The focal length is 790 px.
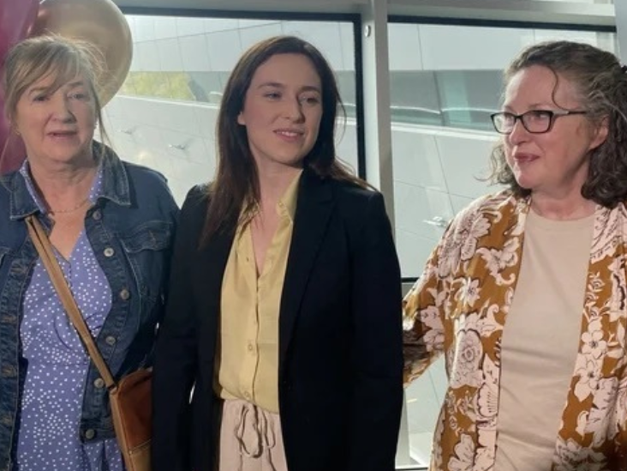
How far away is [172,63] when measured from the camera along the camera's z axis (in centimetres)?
311

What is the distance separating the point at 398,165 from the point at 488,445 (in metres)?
1.98

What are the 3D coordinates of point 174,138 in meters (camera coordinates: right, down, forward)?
(-0.56, -0.39, 3.15)

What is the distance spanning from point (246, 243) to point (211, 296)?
0.42 ft

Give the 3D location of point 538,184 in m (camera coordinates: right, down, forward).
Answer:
(0.46, -0.10, 1.63)

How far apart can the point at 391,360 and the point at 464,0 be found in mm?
2119

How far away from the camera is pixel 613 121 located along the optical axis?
5.33ft

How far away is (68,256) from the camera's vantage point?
1.53m

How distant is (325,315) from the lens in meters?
1.51

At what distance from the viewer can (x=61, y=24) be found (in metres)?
1.88

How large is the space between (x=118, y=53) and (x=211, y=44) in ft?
3.97

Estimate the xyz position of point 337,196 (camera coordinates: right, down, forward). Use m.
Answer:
(0.05, -0.08, 1.58)

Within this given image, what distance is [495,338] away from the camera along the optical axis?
162 centimetres

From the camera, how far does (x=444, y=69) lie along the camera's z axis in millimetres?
3512

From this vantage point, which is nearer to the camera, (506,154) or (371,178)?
(506,154)

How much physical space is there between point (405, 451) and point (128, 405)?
6.75ft

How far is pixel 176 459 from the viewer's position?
5.18 ft

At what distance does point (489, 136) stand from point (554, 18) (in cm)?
59

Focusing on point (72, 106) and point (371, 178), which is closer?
point (72, 106)

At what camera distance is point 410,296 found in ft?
6.15

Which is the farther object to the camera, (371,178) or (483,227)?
(371,178)
